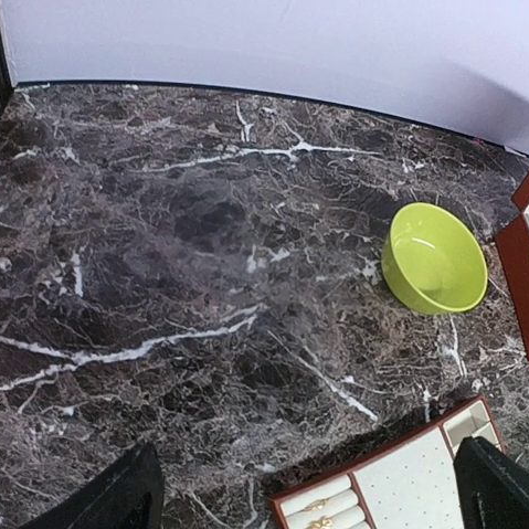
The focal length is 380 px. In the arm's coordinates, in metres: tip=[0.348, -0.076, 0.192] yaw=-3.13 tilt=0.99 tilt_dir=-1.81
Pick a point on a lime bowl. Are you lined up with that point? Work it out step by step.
Lime bowl: pixel (435, 270)
Where the gripper would land if it went straight down: (220, 463)
Gap right in the picture: about 0.202 m
Gap up in the picture: about 0.184 m
Picture right, in the arm's axes = (cos(yaw), sin(yaw)) = (cos(-3.13), sin(-3.13)) = (-1.000, -0.012)
Picture up, in the arm's axes = (-sin(yaw), cos(yaw)) = (0.012, -1.000)
Move = gap right * picture right + gap up * picture up = 0.202 * (-1.000, -0.012) + 0.184 * (0.012, -1.000) = (-0.200, -0.186) m
Target = tip + move = (0.348, -0.076) + (-0.200, -0.186) = (0.148, -0.262) m
Distance to move = sqrt((-0.200)^2 + (-0.186)^2) = 0.273 m
Lined up (within 0.02 m)? 0.273 >= 0.02, so no
